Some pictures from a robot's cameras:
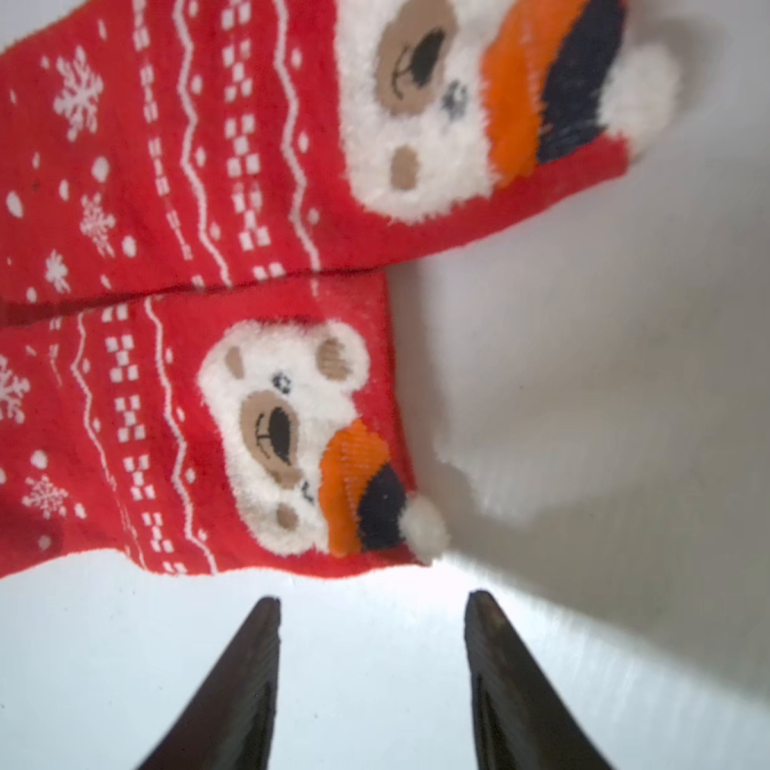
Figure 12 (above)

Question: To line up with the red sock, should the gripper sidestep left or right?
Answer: left

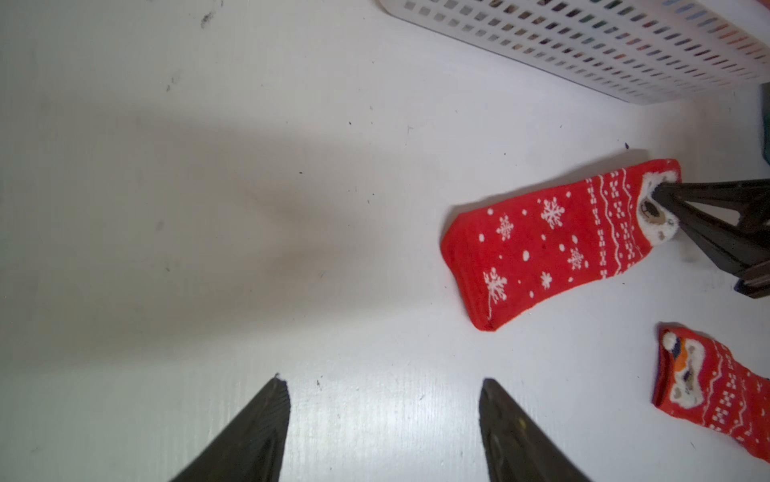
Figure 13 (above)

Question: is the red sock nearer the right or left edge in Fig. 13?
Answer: right

